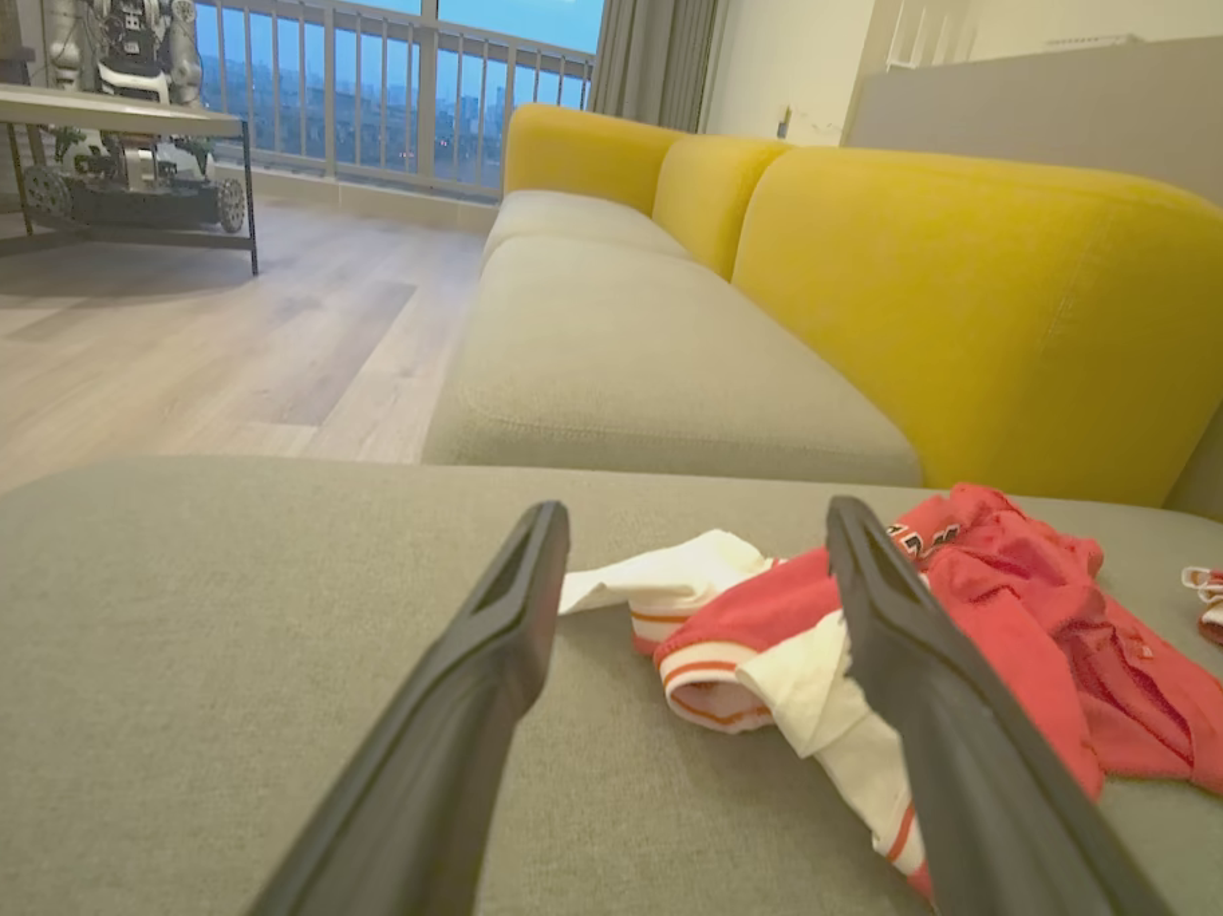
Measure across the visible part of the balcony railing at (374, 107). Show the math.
Physical size ≈ 83.9 cm
Opposite edges: (361, 179), (393, 12)
Size in pixels = sqrt((393 - 361)^2 + (179 - 12)^2) = 170 px
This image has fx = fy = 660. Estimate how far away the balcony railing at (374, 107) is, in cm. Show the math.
Depth = focal length * physical size / size in pixels = 660 * 83.9 / 170 = 325.7 cm
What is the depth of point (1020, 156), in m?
1.171
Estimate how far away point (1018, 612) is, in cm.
32.4
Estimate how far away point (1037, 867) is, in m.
0.053
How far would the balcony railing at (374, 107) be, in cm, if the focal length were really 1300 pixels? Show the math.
Depth = focal length * physical size / size in pixels = 1300 * 83.9 / 170 = 641.6 cm
